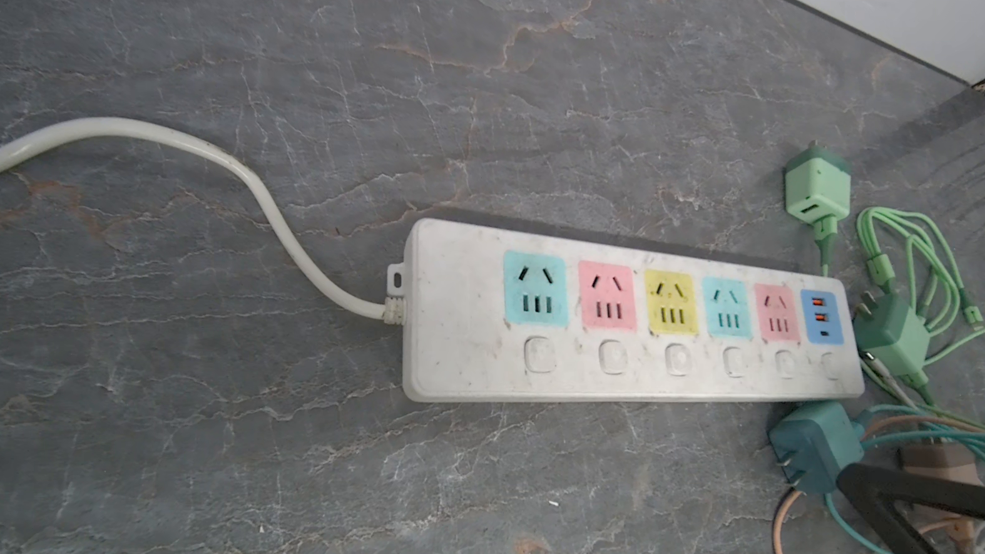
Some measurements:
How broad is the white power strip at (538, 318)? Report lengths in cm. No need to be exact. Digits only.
8
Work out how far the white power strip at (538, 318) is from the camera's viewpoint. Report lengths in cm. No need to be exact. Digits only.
20
